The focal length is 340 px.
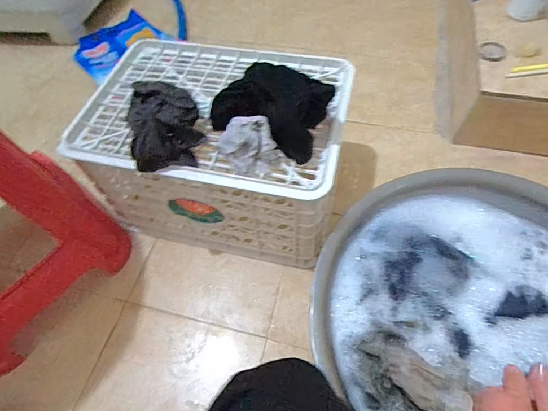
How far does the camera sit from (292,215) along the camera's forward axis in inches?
22.98

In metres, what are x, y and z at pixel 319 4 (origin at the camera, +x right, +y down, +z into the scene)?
(0.175, -0.778, 1.318)

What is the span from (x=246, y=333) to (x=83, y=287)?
0.36 m

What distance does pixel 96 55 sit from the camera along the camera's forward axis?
44.67 inches

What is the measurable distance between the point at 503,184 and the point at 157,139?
0.64 meters

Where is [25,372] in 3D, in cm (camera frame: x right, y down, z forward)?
(-50.0, 33.5, 68.4)

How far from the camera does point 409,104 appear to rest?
98.2 centimetres

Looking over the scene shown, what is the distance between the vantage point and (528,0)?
856 millimetres

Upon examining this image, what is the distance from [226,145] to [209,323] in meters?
0.36

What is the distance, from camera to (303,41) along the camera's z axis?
3.820ft

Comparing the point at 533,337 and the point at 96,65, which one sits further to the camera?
the point at 96,65

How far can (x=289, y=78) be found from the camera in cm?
58.4

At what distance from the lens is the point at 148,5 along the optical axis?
1304mm

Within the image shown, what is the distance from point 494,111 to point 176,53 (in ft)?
2.39

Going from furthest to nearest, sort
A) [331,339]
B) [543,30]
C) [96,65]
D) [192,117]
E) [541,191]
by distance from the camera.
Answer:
[96,65]
[543,30]
[541,191]
[192,117]
[331,339]

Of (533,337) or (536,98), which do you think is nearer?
(533,337)

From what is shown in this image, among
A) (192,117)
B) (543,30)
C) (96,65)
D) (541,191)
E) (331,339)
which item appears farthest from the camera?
(96,65)

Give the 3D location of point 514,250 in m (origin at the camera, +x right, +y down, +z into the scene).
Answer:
(0.436, 0.082, 0.614)

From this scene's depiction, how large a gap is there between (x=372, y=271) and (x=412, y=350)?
0.13 metres

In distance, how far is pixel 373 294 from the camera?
1.782 feet

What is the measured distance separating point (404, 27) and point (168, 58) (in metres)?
0.87

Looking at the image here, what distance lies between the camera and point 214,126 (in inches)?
22.99

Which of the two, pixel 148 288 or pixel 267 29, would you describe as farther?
pixel 267 29
